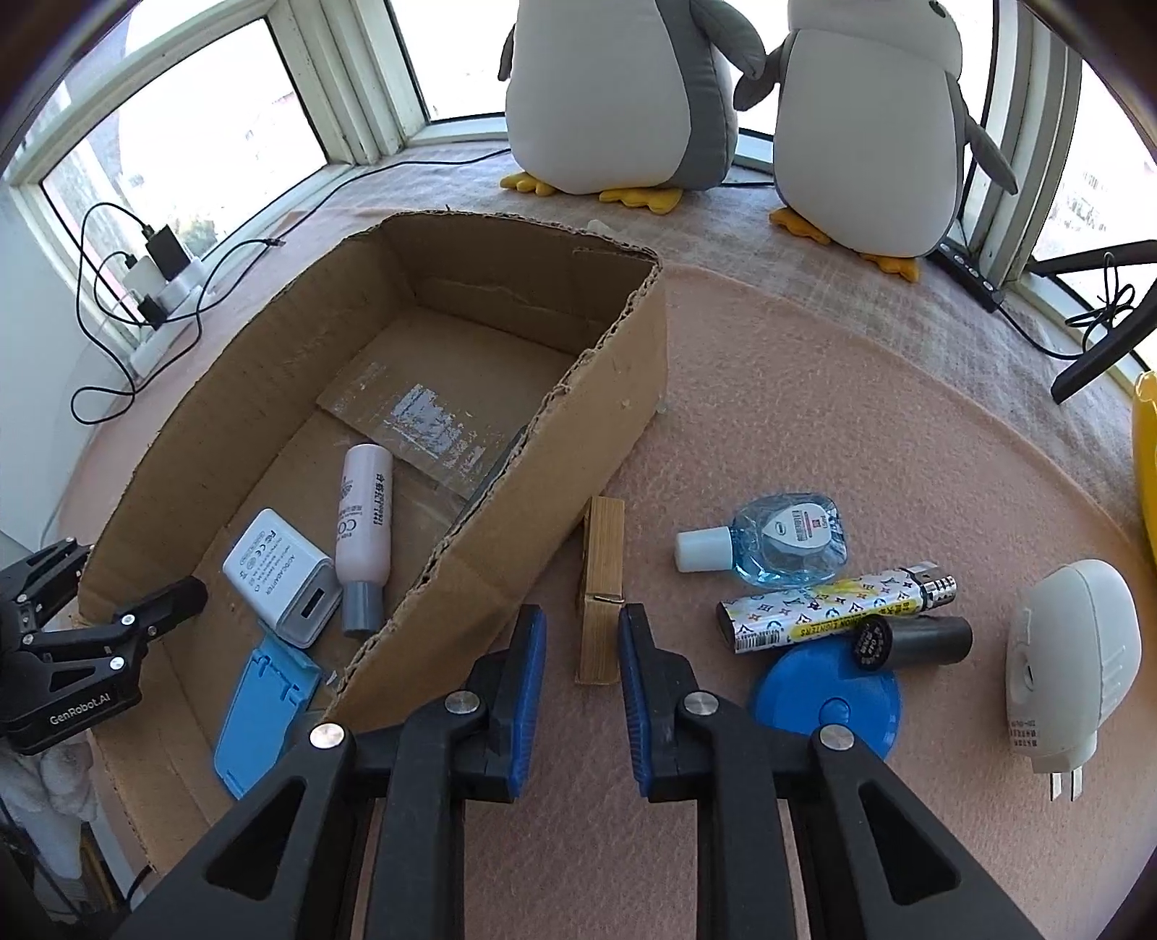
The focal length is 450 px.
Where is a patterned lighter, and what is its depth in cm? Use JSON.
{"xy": [832, 612], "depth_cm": 11.0}
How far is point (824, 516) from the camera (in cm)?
12.5
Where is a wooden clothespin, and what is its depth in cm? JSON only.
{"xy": [601, 586], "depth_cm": 12.9}
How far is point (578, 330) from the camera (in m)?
0.17
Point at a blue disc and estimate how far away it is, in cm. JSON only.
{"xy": [832, 698], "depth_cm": 10.4}
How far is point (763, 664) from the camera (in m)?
0.12
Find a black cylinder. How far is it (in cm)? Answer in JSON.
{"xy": [915, 641], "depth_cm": 9.5}
